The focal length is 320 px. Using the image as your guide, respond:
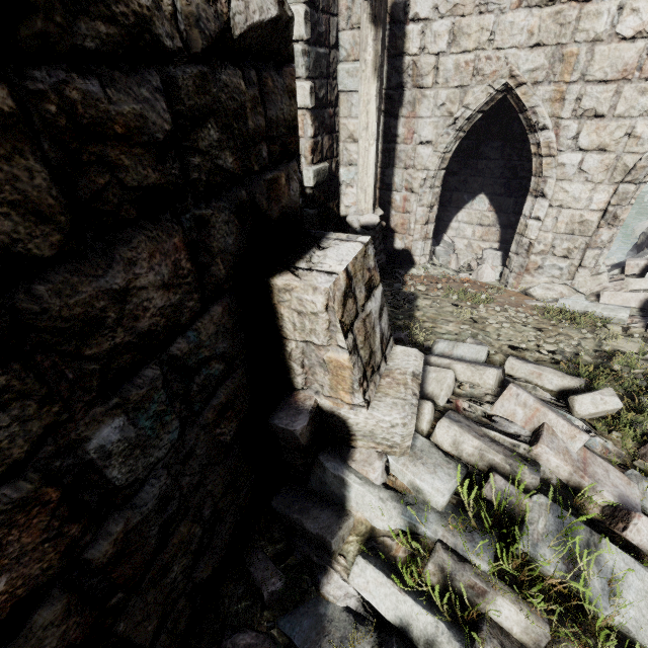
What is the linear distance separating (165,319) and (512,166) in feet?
30.4

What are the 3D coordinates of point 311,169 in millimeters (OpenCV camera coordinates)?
(-228, -2787, 5848)

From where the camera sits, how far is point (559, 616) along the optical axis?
5.98ft

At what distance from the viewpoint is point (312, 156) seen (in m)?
5.82

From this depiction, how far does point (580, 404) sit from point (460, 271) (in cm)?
480

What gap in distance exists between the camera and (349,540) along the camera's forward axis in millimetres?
2264

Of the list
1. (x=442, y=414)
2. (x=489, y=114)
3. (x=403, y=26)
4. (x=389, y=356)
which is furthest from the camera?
(x=489, y=114)

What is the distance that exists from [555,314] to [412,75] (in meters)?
4.44

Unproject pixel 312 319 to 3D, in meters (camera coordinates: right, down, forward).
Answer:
(-0.07, -0.03, 1.94)

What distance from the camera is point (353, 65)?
18.5 feet

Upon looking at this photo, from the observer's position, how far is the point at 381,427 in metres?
2.27

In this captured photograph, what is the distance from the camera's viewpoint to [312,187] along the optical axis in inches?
241

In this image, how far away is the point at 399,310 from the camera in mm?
4977

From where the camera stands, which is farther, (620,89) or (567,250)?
(567,250)

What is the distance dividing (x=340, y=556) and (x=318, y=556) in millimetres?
155

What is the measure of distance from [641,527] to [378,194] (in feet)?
20.2

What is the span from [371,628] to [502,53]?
6.73m

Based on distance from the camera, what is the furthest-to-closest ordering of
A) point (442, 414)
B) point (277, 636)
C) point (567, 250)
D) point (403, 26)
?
point (567, 250)
point (403, 26)
point (442, 414)
point (277, 636)

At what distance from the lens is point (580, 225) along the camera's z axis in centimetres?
530

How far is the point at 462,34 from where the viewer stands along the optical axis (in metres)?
4.79

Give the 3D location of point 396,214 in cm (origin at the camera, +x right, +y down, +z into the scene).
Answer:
(150, -227, 670)

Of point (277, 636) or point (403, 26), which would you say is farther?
point (403, 26)

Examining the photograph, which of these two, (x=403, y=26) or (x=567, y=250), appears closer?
(x=403, y=26)
